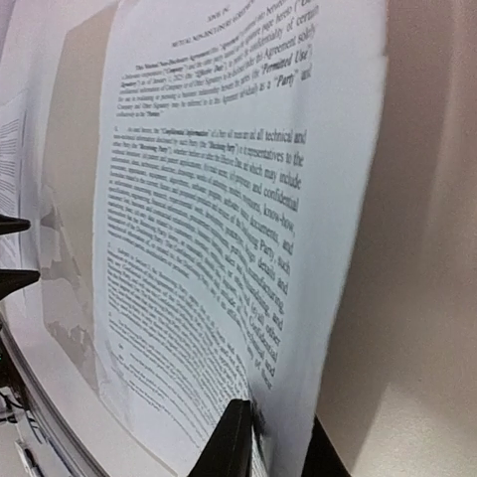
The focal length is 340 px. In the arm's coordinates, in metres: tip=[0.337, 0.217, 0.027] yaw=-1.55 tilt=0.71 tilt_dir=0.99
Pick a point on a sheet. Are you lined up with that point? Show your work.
Sheet: pixel (240, 106)
Where the gripper would land if it went straight down: (318, 374)
Gap right in the image ≈ -0.033 m
Gap up in the image ≈ 0.101 m
Image right, in the arm's axes = (cos(yaw), sin(yaw)) = (cos(-1.55), sin(-1.55)) = (0.021, -1.000)
Image up, in the arm's axes = (-sin(yaw), cos(yaw)) = (1.000, 0.021)
Move = gap right × image right + gap up × image up = -0.033 × (0.021, -1.000) + 0.101 × (1.000, 0.021) = (0.100, 0.035) m
Goal = tip + move = (0.337, 0.217) + (0.100, 0.035) = (0.437, 0.252) m
Distance to move = √(0.100² + 0.035²) = 0.106 m
Lined up (within 0.02 m)? 0.106 ≥ 0.02, so no
